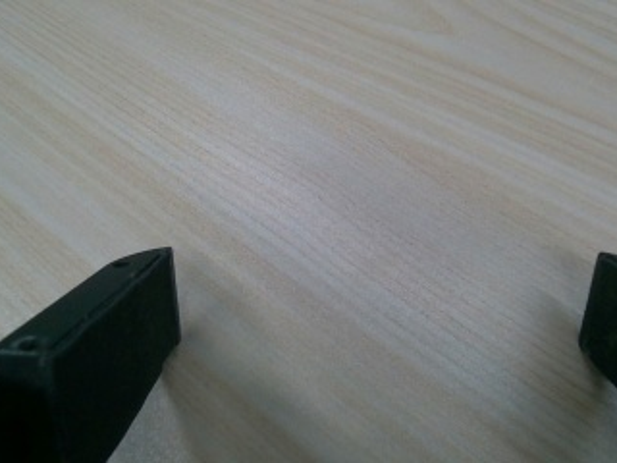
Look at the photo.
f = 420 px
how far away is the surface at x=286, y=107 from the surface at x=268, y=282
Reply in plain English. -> The vector from the surface at x=268, y=282 to the surface at x=286, y=107 has a length of 0.057 meters.
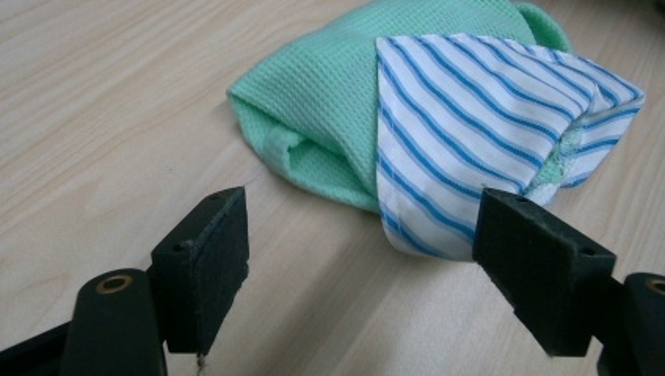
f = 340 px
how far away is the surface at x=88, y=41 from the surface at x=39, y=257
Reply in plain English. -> The vector from the surface at x=39, y=257 to the surface at x=88, y=41 has a length of 0.104 meters.
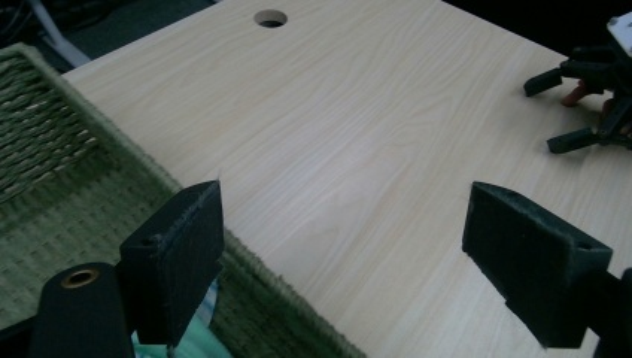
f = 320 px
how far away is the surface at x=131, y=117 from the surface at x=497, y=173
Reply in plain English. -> The vector from the surface at x=497, y=173 to the surface at x=131, y=117 has a length of 0.399 meters.
